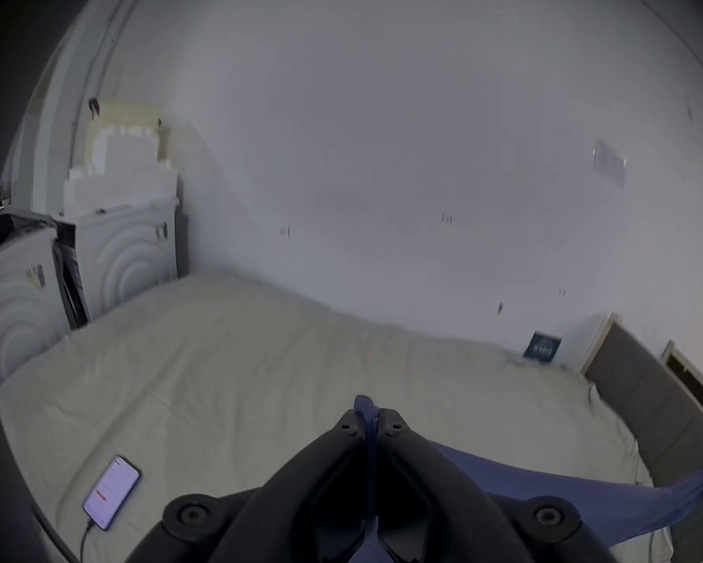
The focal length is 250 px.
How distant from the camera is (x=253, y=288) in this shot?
3.541 ft

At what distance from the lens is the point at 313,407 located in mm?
553

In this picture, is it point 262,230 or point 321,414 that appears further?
point 262,230

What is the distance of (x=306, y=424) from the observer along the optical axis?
503 millimetres

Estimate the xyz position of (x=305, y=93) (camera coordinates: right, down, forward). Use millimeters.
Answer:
(-204, -786, 873)

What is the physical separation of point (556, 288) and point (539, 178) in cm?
48.0

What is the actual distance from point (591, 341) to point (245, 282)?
1706 mm

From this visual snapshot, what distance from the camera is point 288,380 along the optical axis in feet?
2.040

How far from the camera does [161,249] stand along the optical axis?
3.364ft

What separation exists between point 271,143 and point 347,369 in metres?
0.964

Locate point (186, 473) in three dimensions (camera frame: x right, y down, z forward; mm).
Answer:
(-323, 349, 319)

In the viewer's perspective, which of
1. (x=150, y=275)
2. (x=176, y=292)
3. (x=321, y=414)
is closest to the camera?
(x=321, y=414)

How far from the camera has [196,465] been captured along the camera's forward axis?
1.123 feet

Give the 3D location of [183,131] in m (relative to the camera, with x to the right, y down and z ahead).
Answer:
(-0.928, -0.835, 1.046)

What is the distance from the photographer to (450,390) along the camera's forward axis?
2.252ft

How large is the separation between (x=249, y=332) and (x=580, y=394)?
128.9 cm

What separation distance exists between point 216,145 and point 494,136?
1.233 m

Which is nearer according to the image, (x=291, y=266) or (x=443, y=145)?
(x=443, y=145)

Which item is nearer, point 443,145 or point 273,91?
point 443,145

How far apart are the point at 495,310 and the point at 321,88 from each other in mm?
1188

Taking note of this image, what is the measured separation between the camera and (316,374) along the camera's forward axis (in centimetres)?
66.8

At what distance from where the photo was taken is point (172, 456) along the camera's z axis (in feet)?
1.111

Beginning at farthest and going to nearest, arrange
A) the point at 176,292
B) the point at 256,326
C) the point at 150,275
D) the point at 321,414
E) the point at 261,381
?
1. the point at 150,275
2. the point at 176,292
3. the point at 256,326
4. the point at 261,381
5. the point at 321,414
